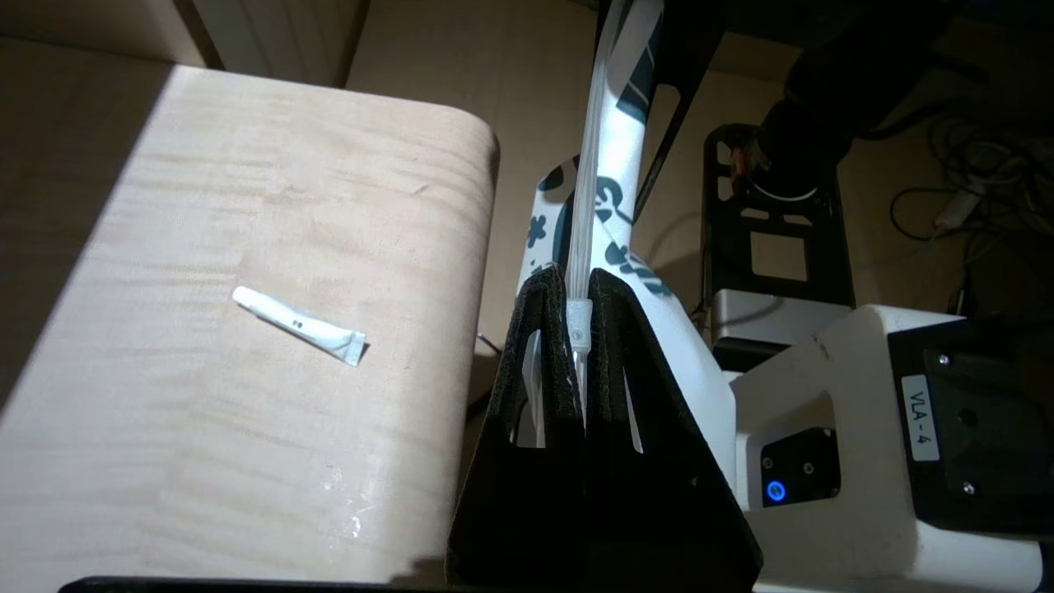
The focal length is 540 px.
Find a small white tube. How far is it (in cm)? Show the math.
Pixel: (338, 340)
Edge pixels: (235, 288), (362, 351)
Apparent span = sqrt((362 - 235)^2 + (351 - 288)^2) = 142 px
Real span: about 7.5 cm
Distance from the camera = focal length * real span / apparent span = 540 * 7.5 / 142 = 28.5 cm
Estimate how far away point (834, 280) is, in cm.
55.5
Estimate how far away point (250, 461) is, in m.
0.26
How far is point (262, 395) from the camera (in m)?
0.27
